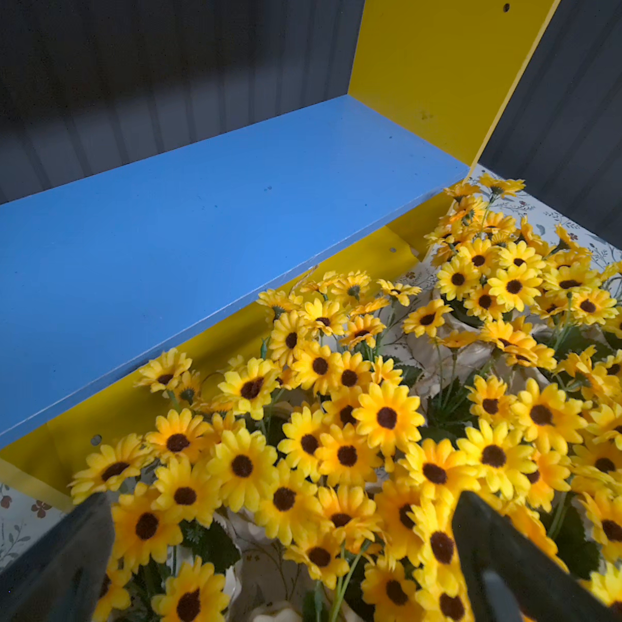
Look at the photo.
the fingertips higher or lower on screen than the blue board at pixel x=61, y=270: lower
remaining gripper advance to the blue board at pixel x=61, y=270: 19 centimeters
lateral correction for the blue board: 17 centimeters left
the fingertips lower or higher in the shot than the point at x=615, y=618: higher
